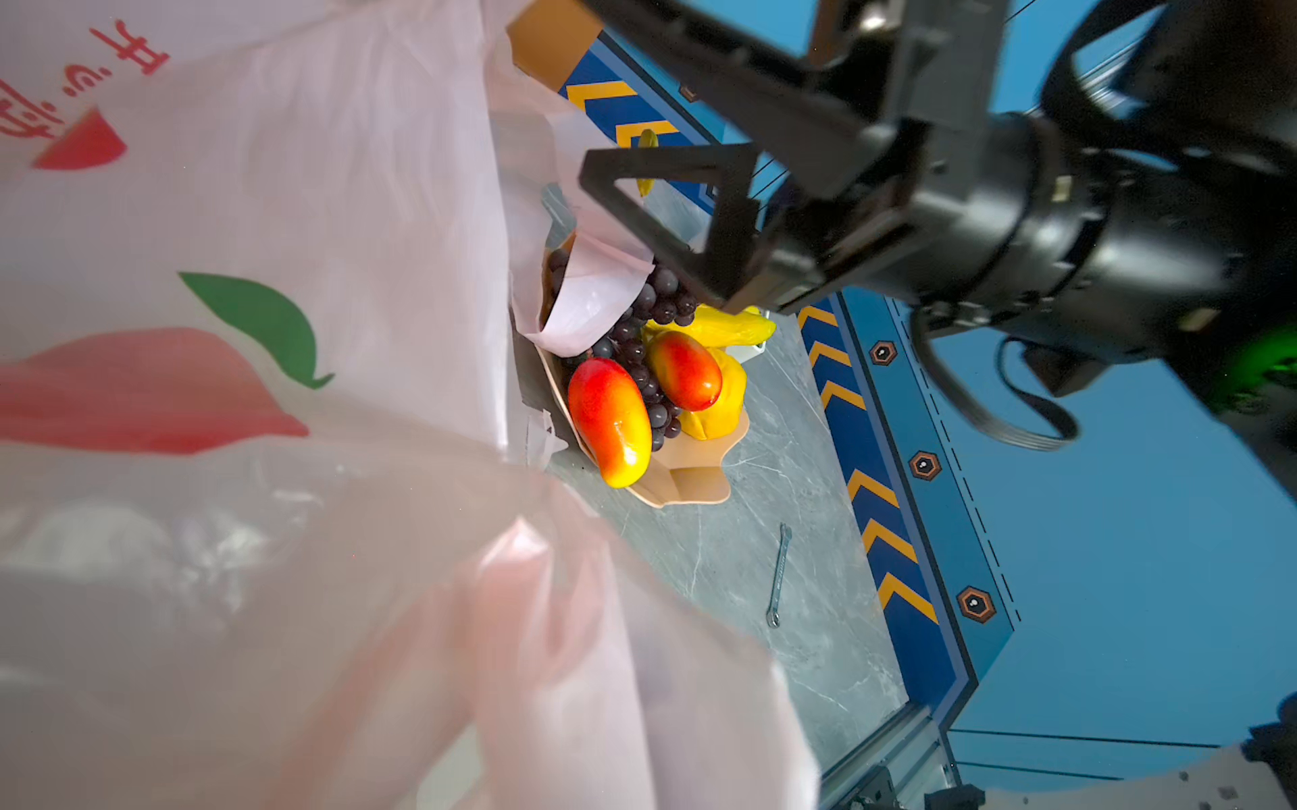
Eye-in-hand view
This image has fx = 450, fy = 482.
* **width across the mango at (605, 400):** 4.5 cm.
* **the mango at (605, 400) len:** 8.0 cm.
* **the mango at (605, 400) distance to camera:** 29.4 cm.
